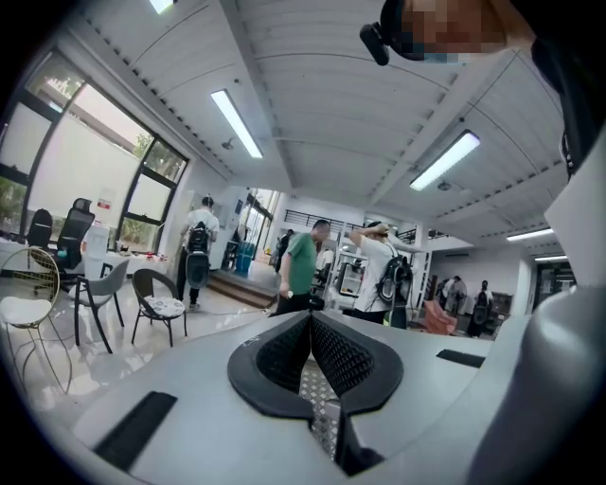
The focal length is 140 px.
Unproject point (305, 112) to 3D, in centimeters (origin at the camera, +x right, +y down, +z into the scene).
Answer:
(-0.4, -162.5, 143.1)

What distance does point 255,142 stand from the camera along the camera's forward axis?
1.737 m

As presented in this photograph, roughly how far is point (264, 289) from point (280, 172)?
8.705ft

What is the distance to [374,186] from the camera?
2712 mm

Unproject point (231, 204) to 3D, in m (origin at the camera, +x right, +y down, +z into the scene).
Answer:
(-2.296, -1.170, 4.074)

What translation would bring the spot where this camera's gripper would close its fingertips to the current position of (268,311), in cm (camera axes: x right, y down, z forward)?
(-69.5, 122.8, 233.7)

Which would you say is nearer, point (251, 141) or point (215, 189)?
point (251, 141)

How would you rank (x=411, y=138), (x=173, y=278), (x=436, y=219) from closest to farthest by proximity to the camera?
(x=411, y=138) → (x=173, y=278) → (x=436, y=219)

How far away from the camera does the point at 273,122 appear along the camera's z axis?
5.262ft

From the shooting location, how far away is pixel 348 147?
6.160ft

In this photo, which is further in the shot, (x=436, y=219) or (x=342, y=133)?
(x=436, y=219)

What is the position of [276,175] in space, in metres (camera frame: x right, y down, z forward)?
(-0.717, -1.601, 3.243)

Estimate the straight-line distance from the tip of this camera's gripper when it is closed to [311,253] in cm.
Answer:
140.5

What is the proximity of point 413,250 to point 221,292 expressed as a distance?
168.00 inches

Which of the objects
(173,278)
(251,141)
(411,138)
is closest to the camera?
(411,138)

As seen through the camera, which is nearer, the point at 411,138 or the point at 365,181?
the point at 411,138

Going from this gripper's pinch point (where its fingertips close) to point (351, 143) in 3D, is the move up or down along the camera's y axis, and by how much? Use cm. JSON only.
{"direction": "up", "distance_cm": 148.6}

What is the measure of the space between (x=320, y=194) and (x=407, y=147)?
2.150m

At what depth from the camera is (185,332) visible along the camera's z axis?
1.119 metres

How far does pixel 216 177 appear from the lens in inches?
125.39

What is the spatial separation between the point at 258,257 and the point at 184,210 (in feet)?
12.054

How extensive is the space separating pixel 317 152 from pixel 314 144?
19.9 centimetres

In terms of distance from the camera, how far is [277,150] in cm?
204.8

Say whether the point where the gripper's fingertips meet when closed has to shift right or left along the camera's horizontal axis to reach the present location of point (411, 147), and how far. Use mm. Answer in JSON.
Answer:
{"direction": "right", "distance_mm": 1372}

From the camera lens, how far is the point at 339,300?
1747mm

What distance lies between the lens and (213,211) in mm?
2988

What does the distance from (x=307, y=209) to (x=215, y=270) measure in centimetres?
379.4
